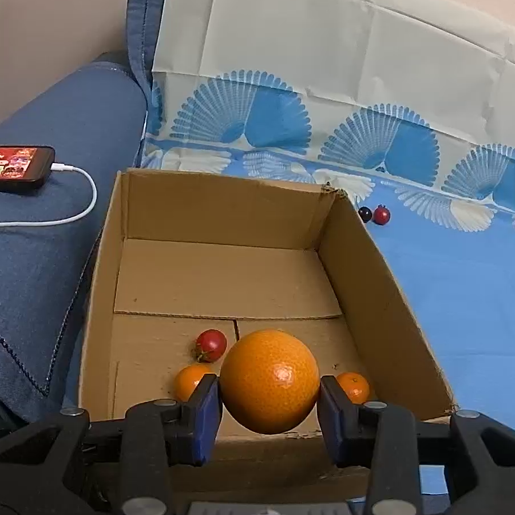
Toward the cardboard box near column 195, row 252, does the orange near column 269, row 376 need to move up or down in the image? Up.
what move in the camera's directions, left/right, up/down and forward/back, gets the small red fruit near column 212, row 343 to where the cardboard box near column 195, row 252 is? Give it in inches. Left by 1.5 inches, up by 3.9 inches, forward by 5.0 inches.
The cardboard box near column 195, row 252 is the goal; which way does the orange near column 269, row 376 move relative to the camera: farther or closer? Farther.
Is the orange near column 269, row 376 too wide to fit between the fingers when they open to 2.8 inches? No.
